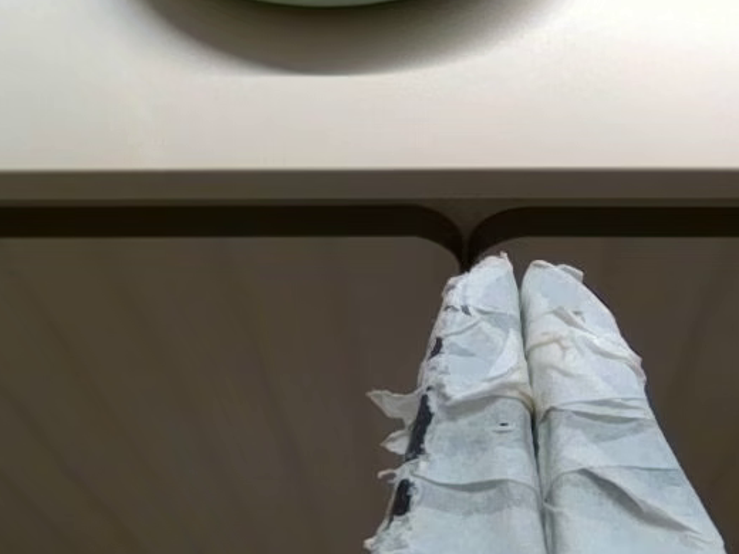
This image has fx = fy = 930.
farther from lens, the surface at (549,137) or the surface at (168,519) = surface at (168,519)
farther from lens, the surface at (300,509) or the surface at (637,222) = surface at (300,509)
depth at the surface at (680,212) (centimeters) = 30.1
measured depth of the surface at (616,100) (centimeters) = 29.5
